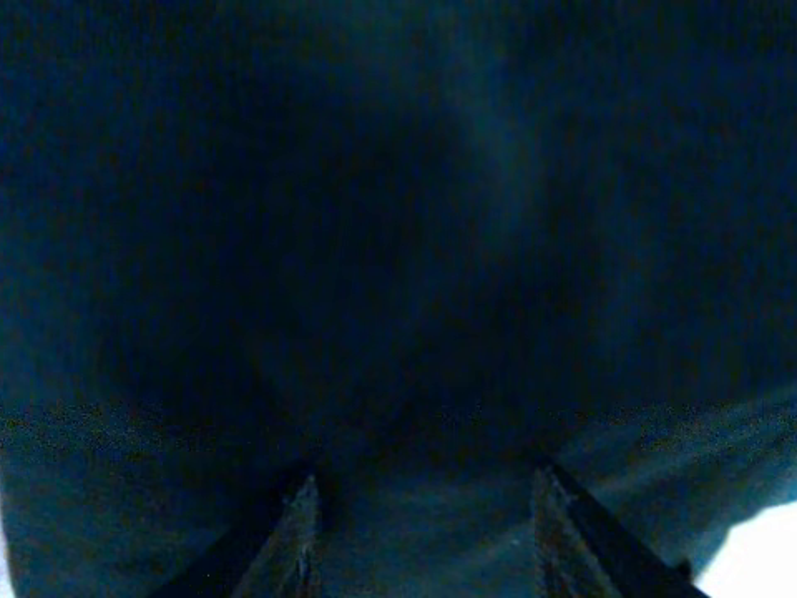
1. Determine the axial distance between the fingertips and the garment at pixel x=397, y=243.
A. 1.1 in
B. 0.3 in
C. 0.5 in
A
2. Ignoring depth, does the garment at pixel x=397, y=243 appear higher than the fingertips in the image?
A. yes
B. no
A
